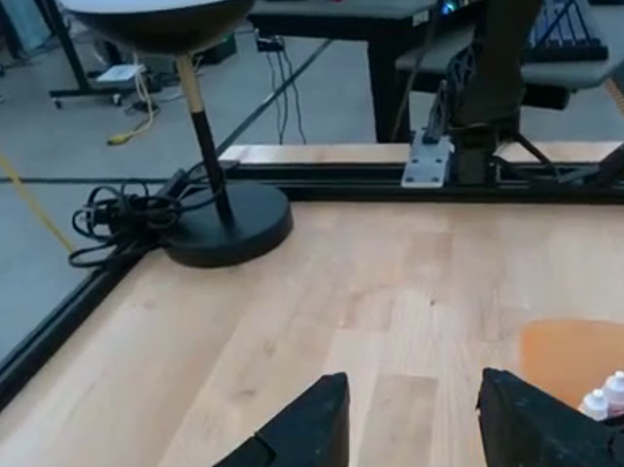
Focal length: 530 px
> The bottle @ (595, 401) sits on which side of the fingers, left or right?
Should be right.
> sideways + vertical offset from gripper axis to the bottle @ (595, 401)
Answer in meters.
Go 0.137 m right and 0.121 m down.
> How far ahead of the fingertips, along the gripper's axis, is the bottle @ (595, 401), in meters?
Close to 0.190 m.
